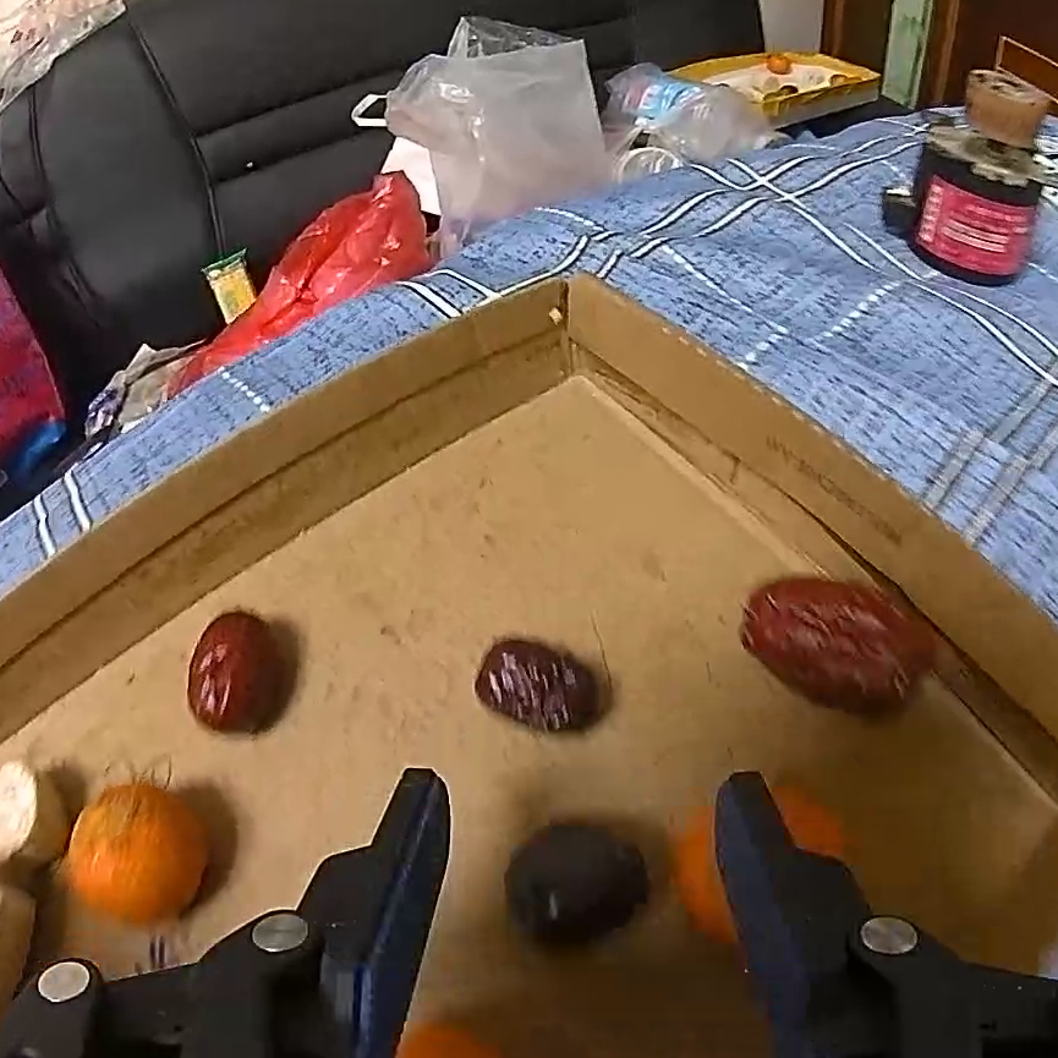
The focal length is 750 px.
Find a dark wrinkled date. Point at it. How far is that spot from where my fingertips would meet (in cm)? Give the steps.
Where the fingertips would meet: pixel (582, 799), depth ≈ 12.9 cm
Dark wrinkled date: pixel (537, 685), depth ≈ 16.0 cm
Forward = object depth − fingertip depth = 16.0 − 12.9 = 3.1 cm
Right of the fingertips ≈ -0.9 cm
Down from the fingertips ≈ -1.7 cm
Total distance = √(forward² + right² + down²) = √(3.1² + (-0.9)² + (-1.7)²) = 3.6 cm
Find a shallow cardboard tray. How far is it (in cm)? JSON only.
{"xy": [558, 470], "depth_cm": 21.4}
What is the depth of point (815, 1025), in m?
0.066
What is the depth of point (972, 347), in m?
0.241
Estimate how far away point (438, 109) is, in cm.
54.3
